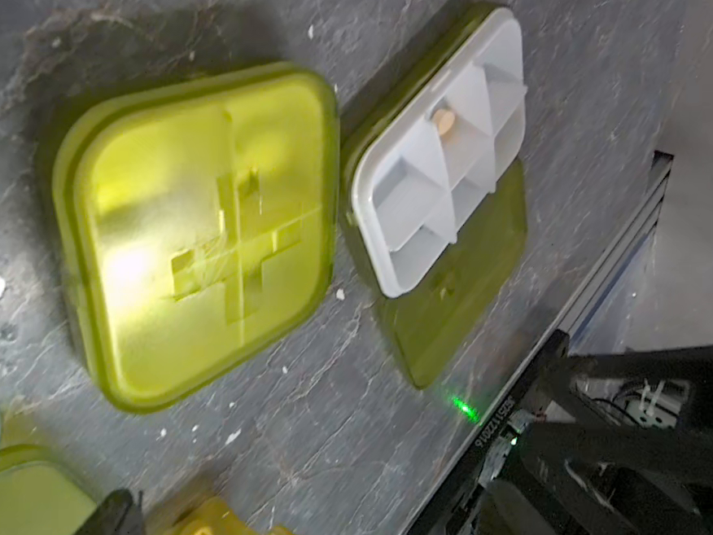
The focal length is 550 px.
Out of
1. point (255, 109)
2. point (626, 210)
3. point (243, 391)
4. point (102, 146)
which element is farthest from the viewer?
point (626, 210)

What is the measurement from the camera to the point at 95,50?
0.337 ft

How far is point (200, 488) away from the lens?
0.18 meters

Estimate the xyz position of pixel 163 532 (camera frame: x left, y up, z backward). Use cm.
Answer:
(6.3, -7.9, -17.9)

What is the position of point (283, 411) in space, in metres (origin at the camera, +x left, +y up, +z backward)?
(0.028, -0.048, -0.204)

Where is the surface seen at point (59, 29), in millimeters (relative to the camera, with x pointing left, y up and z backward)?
(57, 42, -96)

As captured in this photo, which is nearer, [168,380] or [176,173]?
[176,173]

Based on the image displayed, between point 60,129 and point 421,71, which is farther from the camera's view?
point 421,71

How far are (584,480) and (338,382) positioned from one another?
0.298ft

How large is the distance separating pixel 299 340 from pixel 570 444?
0.09m

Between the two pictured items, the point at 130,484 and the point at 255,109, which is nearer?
the point at 255,109

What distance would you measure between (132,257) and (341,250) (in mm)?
96

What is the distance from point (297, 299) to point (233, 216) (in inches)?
1.50

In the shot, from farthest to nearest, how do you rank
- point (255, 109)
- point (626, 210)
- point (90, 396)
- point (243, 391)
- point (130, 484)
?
point (626, 210), point (243, 391), point (130, 484), point (90, 396), point (255, 109)

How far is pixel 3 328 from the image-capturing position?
0.11 metres

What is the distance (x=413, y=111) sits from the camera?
0.17 metres

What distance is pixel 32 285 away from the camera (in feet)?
0.37

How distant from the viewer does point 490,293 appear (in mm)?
282

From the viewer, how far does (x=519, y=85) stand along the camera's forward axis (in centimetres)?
20.9

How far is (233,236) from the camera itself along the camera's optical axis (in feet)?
0.40

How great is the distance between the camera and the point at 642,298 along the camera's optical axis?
65.6cm

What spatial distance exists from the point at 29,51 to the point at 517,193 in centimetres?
22.3

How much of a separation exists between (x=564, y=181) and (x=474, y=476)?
19.2 centimetres
